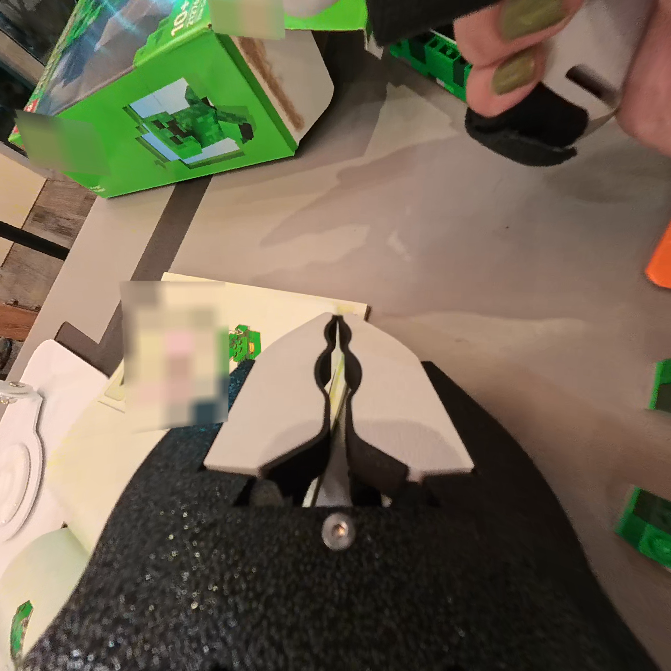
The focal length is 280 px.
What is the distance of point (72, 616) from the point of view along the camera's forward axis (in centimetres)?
4.3

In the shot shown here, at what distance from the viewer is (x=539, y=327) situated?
11.3cm

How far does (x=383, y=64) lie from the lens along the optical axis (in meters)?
0.185

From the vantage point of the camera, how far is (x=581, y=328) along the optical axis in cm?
10.7

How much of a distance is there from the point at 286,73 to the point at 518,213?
0.492 feet

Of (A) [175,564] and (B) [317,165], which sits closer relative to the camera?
(A) [175,564]

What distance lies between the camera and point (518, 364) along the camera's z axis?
0.370 feet

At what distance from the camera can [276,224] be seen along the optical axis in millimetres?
191

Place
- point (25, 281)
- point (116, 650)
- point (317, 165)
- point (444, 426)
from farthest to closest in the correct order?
1. point (25, 281)
2. point (317, 165)
3. point (444, 426)
4. point (116, 650)

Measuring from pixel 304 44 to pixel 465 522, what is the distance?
229 millimetres

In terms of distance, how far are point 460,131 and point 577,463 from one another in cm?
16.2

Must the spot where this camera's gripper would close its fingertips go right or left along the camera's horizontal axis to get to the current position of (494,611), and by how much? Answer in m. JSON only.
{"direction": "right", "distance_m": 0.023}

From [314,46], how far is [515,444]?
0.222 m

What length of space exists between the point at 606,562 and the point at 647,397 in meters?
0.055

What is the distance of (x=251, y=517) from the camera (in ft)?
0.168

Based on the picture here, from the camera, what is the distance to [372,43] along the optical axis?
0.130 m

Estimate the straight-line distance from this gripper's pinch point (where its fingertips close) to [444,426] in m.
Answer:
0.083

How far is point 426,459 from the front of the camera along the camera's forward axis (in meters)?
0.065

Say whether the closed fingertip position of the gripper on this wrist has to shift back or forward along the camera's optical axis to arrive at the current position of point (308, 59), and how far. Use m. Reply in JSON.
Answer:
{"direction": "forward", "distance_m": 0.020}

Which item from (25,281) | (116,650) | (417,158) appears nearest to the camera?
(116,650)

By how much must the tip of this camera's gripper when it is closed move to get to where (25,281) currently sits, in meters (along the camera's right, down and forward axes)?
(-2.385, -0.404, 2.022)

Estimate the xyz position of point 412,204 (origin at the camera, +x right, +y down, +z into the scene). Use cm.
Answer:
(4.1, -7.0, 15.1)

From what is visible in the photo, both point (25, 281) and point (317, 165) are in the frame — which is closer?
point (317, 165)

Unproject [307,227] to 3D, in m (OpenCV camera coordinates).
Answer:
(-0.018, -0.069, 0.179)

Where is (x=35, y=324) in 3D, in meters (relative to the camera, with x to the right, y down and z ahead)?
(-0.334, -0.012, 0.313)

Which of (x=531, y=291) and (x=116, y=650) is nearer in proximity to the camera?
(x=116, y=650)

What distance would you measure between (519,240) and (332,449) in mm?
128
